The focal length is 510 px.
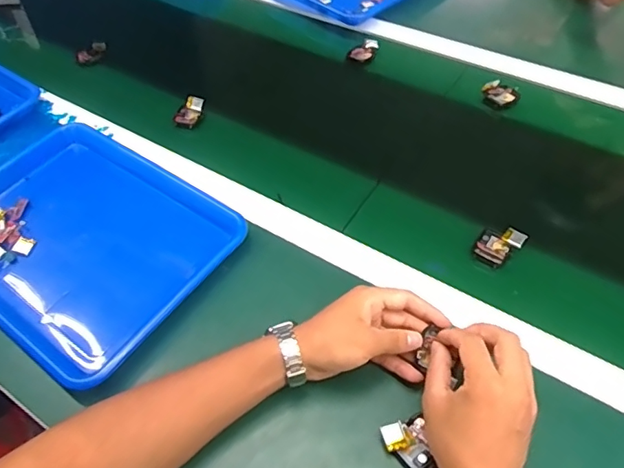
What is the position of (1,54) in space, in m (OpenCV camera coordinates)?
(-0.728, -0.422, 1.158)

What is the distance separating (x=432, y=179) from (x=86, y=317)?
58.1cm

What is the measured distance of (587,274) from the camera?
0.553m

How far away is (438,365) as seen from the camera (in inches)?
16.84

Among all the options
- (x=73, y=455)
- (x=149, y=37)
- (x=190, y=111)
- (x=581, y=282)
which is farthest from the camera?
(x=149, y=37)

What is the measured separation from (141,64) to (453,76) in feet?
3.554

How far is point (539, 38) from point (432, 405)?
671mm

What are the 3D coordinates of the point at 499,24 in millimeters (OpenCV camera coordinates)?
(314, -353, 876)

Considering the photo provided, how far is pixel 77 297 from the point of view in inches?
21.34

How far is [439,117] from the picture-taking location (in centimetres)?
79.8

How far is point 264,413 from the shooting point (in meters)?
0.455

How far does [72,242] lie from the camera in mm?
582

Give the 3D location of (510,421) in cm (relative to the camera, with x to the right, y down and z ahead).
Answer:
(14.2, 13.4, 37.2)

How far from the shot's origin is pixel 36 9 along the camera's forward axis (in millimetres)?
1297

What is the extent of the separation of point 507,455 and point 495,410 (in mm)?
34

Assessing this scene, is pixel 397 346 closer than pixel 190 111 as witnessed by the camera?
Yes

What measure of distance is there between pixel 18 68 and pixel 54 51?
0.101 metres

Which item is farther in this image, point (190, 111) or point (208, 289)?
point (190, 111)

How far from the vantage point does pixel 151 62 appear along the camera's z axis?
154.1 centimetres

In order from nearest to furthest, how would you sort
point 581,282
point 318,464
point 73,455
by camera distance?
point 73,455
point 318,464
point 581,282

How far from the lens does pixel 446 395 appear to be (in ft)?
1.326

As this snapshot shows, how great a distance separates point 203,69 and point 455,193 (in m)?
1.025

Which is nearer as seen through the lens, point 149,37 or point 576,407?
point 576,407
